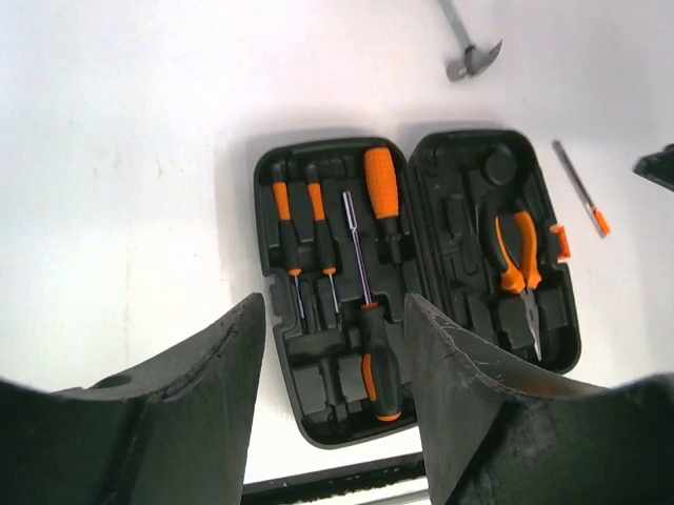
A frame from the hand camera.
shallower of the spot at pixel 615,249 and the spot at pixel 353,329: The spot at pixel 353,329
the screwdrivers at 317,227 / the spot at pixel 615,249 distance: 36.2 centimeters
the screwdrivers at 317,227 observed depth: 34.8 centimeters
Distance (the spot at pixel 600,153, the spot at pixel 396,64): 27.2 centimeters
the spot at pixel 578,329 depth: 40.4 centimeters
